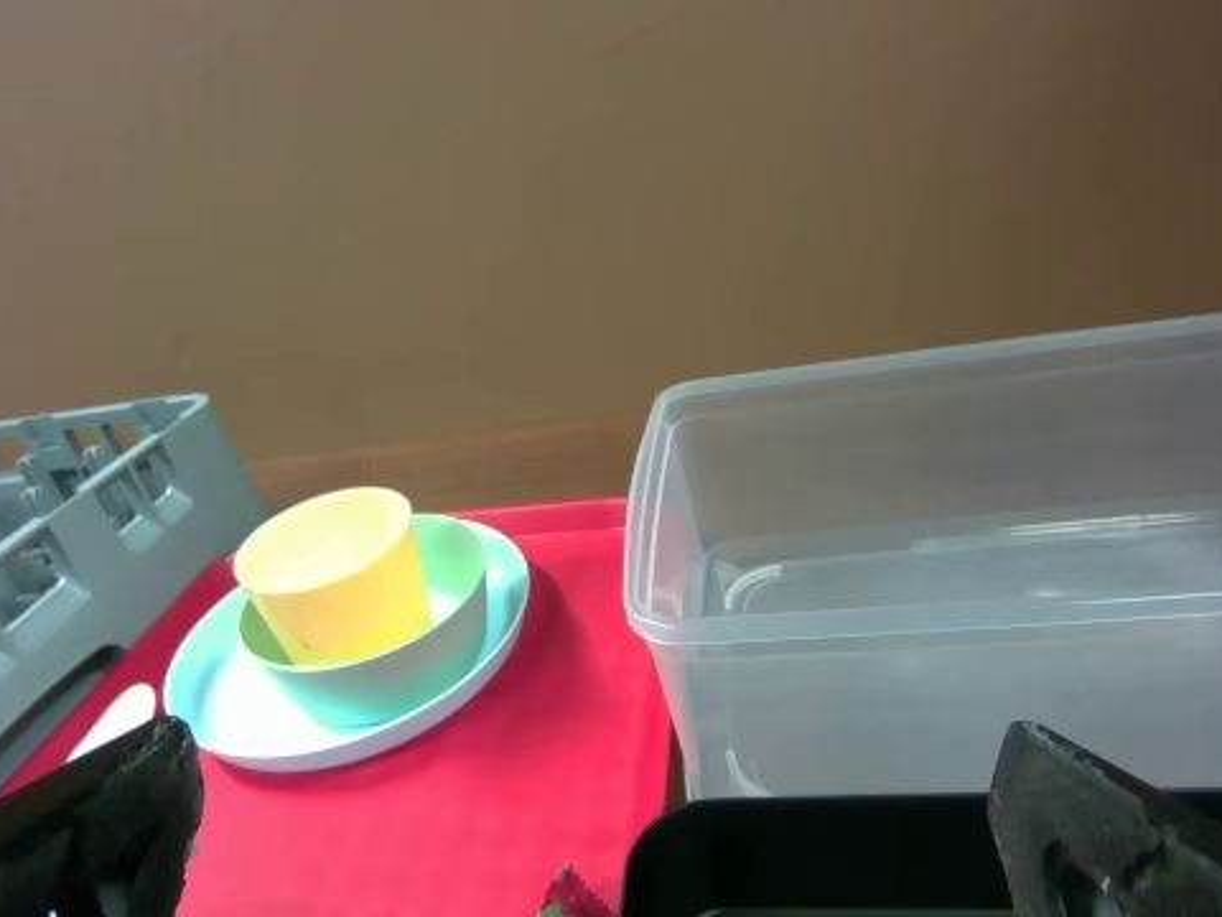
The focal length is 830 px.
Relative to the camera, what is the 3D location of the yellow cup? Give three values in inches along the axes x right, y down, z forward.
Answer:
(-4.3, 1.7, 13.4)
